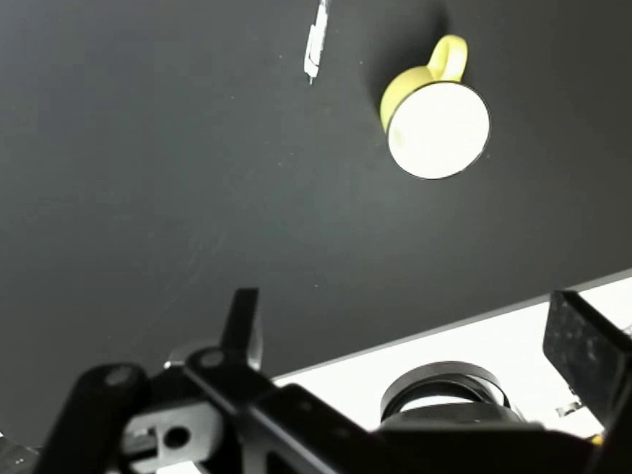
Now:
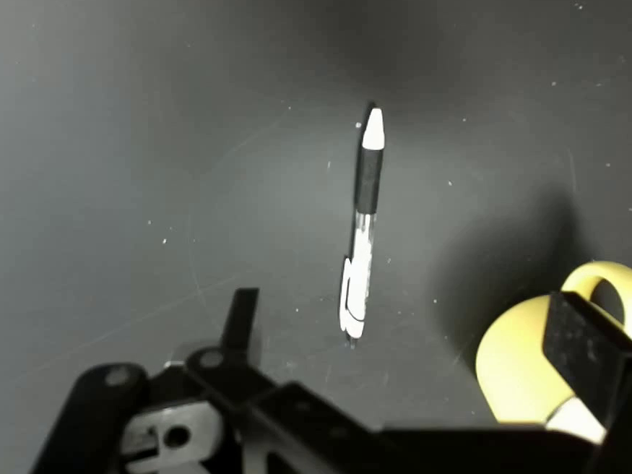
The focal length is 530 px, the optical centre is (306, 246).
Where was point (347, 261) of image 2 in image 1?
[312, 25]
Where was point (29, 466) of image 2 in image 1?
[109, 141]
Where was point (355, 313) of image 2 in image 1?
[313, 60]
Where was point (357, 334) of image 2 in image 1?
[314, 75]
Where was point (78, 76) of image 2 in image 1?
out of view
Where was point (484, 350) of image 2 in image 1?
[385, 95]
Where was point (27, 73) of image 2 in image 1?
out of view
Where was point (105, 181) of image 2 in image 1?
out of view
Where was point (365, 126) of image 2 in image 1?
out of view
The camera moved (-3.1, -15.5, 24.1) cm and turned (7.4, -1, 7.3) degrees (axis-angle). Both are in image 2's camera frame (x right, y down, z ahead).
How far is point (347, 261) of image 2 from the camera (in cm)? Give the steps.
In image 1: (312, 25)
Lens distortion: small
Corrected for the turn = (312, 25) rotated by (-7.4, 1, -7.3) degrees = (298, 102)
Parallax in y = 102 - 261 = -159 px
Pixels from centre = 102 - 246 = -144 px
Depth = (focal length * move down - pixels from centre * move ahead) / parallax = (530 * (-15.5) - (-144) * 24.1) / (-159) = (-8215 - (-3470.4)) / (-159) = -4744.6 / (-159) = 29.8 cm
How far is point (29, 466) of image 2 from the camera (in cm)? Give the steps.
In image 1: (109, 141)
Lens distortion: small
Corrected for the turn = (109, 141) rotated by (-7.4, 1, -7.3) degrees = (115, 236)
Parallax in y = 236 - 466 = -230 px
Pixels from centre = 236 - 246 = -10 px
Depth = (focal length * move down - pixels from centre * move ahead) / parallax = (530 * (-15.5) - (-10) * 24.1) / (-230) = (-8215 - (-241)) / (-230) = -7974 / (-230) = 34.7 cm
